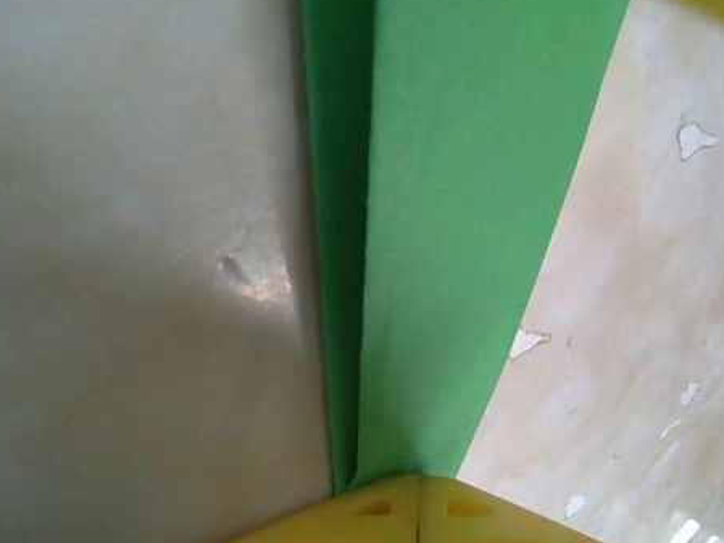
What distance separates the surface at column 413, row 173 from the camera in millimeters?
65 mm
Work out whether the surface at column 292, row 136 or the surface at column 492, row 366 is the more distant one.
the surface at column 492, row 366
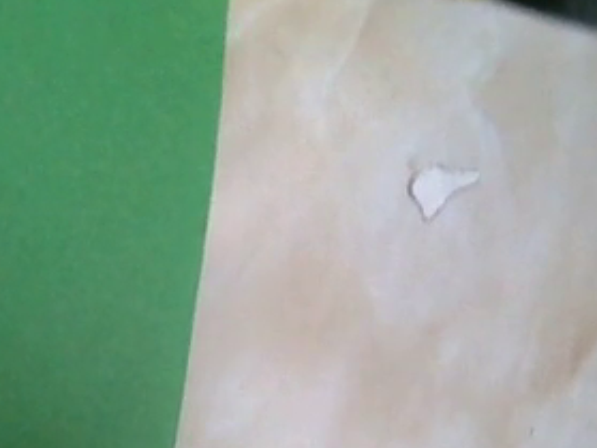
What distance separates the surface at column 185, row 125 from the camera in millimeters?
79 mm
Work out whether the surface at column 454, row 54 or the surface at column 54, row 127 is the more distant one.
the surface at column 454, row 54
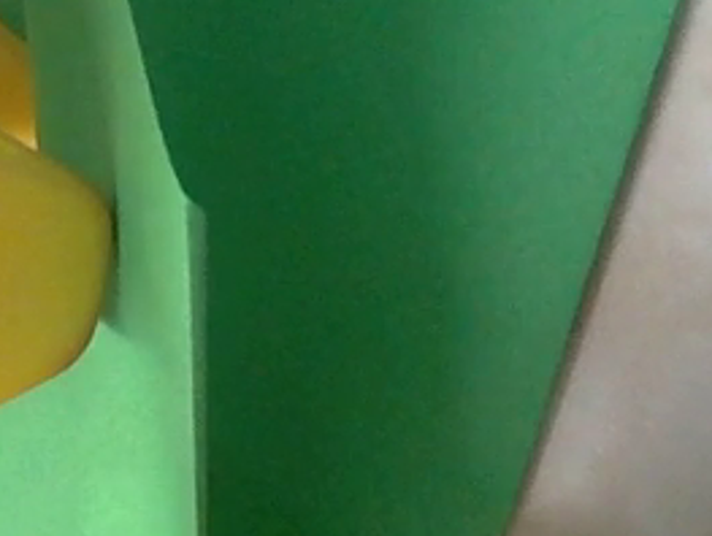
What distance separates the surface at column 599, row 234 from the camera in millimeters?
85 mm
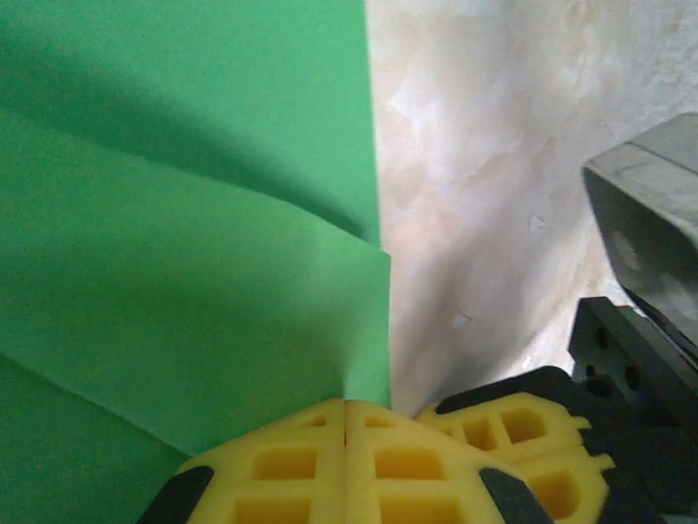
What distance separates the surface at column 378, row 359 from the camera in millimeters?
104 mm
